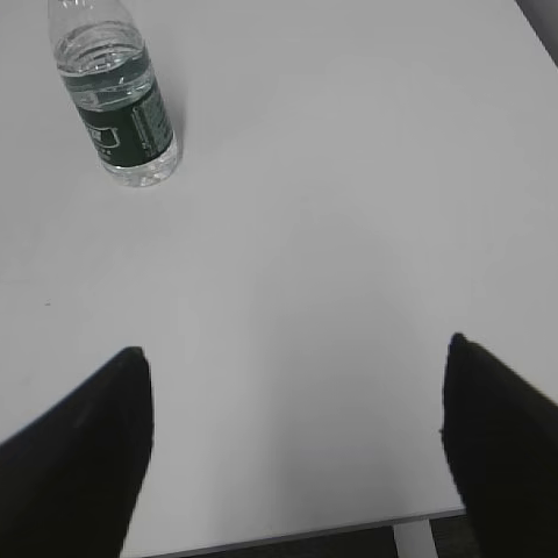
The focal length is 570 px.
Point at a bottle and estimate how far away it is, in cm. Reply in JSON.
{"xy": [115, 98], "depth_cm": 37.7}
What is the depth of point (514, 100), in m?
0.49
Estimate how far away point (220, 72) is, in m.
0.53
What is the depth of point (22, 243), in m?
0.42
